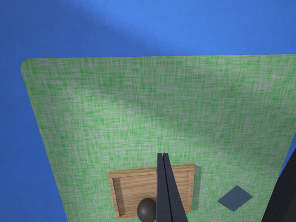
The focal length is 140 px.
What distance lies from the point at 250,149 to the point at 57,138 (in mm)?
334

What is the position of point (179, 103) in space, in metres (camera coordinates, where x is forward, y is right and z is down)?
(0.215, 0.049, -0.012)

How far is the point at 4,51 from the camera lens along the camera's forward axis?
177mm

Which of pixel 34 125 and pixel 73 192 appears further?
pixel 73 192

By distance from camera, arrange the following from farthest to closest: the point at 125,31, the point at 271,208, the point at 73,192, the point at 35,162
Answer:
the point at 271,208 → the point at 73,192 → the point at 35,162 → the point at 125,31

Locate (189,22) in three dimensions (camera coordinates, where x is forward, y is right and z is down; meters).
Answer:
(0.180, 0.054, -0.115)

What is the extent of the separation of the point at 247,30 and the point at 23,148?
378mm

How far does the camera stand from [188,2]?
0.566 ft

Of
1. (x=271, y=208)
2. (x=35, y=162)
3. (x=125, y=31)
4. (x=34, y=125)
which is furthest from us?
(x=271, y=208)

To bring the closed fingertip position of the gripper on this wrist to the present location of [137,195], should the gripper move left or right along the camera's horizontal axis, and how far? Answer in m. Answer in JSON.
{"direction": "left", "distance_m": 0.030}

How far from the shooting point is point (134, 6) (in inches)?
6.71

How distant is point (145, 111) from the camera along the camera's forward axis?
0.709ft

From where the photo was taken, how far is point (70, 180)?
0.825ft

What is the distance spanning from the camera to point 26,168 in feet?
0.781

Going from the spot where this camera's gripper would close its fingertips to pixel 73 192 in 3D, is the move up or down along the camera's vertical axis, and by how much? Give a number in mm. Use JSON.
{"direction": "down", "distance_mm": 120}

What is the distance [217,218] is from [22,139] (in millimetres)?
419

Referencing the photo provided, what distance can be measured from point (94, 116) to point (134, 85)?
0.079 meters

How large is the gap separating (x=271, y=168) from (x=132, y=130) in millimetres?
283

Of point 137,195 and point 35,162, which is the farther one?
point 137,195

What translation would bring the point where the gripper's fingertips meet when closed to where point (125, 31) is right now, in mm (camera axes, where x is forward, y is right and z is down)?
(83, -38, -137)

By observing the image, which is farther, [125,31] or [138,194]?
[138,194]

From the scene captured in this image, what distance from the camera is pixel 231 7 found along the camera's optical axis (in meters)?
0.177

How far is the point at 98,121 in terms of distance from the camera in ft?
0.712

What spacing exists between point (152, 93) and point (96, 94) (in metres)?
0.081

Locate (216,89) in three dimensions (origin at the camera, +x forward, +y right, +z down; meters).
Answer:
(0.212, 0.105, -0.033)

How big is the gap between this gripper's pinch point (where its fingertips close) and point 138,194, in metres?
0.217

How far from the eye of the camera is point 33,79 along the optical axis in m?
0.190
